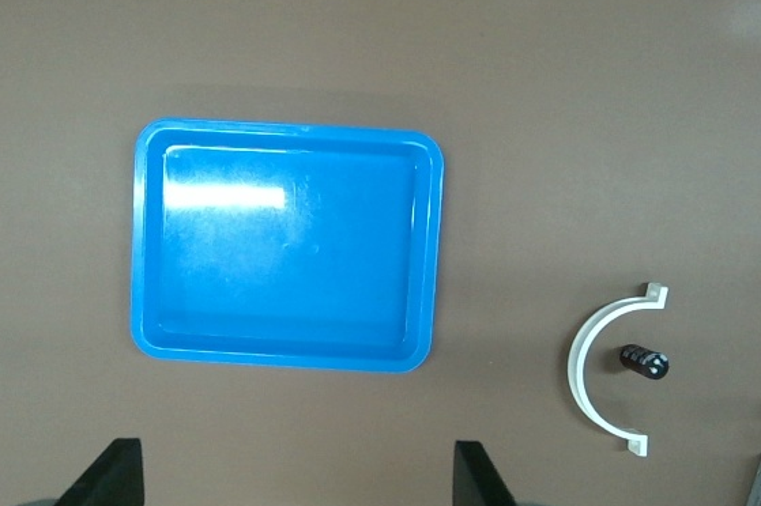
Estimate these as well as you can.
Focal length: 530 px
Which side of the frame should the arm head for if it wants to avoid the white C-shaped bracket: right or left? Left.
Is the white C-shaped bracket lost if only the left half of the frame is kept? Yes.
